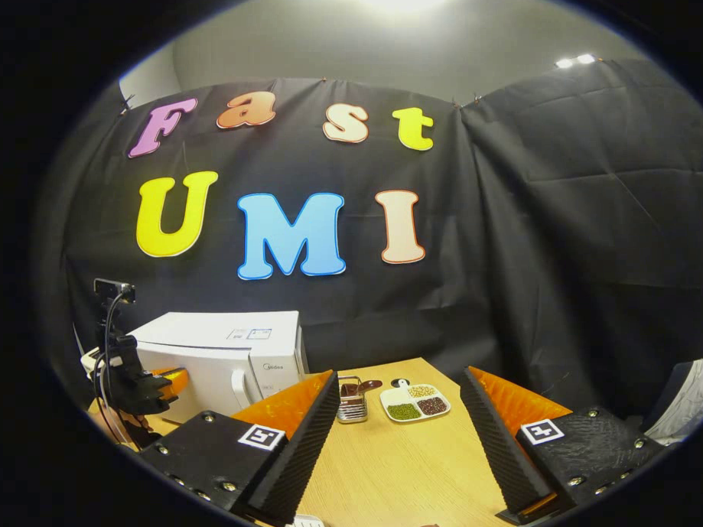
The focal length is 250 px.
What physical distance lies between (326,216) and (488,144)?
760mm

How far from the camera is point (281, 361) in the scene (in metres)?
0.37

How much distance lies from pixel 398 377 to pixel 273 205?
714 millimetres

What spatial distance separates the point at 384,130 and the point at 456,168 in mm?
350

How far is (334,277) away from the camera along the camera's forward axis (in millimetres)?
787

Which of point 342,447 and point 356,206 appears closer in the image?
point 342,447

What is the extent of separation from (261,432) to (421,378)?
67.1 centimetres

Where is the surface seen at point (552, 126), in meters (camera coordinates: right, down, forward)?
(0.682, -0.586, 0.525)

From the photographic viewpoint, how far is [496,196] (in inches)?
31.27

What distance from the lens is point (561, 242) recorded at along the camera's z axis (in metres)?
0.58

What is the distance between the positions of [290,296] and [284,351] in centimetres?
38.0

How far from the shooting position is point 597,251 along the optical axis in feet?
1.52

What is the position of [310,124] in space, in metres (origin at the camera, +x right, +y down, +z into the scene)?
(-0.179, -0.591, 0.787)

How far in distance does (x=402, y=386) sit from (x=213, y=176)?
0.93m

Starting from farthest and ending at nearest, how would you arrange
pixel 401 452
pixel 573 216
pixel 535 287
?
pixel 535 287 > pixel 573 216 > pixel 401 452

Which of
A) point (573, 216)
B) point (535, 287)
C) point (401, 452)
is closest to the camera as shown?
point (401, 452)

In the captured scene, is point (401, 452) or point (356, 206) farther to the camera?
point (356, 206)

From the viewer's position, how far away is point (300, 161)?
77.6cm

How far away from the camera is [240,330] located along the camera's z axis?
48.5 centimetres

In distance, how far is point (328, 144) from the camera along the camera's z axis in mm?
802

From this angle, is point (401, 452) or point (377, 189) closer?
point (401, 452)

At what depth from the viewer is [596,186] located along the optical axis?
0.43 m

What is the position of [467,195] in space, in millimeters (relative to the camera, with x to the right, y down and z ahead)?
(451, -315, 864)
